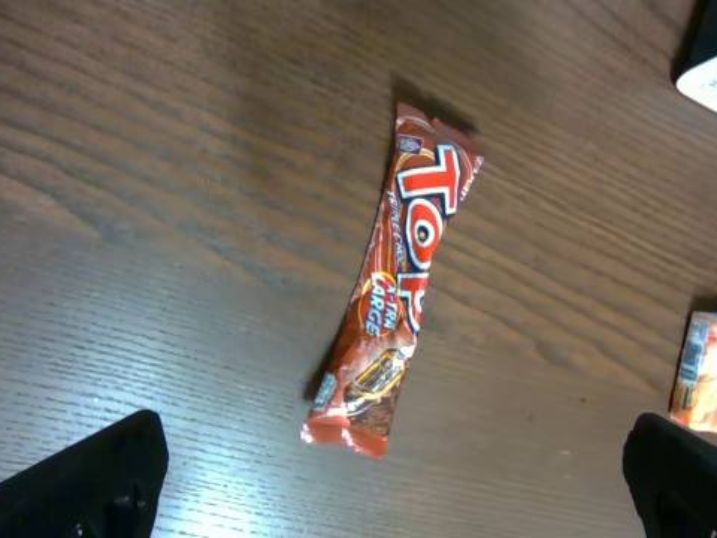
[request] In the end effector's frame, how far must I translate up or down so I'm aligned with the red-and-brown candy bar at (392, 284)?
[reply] It's 4.0 centimetres down.
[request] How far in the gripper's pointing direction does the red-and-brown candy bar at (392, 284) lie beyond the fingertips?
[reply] Close to 14.2 centimetres.
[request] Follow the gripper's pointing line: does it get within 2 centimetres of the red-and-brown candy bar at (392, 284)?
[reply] No.
